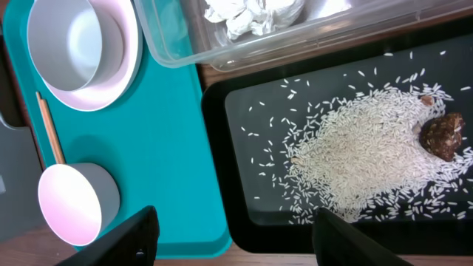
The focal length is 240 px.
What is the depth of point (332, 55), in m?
0.207
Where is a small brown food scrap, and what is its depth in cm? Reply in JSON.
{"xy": [440, 134], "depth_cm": 19.7}
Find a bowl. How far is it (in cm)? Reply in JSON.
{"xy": [75, 40], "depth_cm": 33.0}
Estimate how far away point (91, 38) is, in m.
0.323
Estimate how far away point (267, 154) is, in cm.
27.4
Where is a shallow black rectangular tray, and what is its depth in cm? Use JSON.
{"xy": [440, 236], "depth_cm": 21.6}
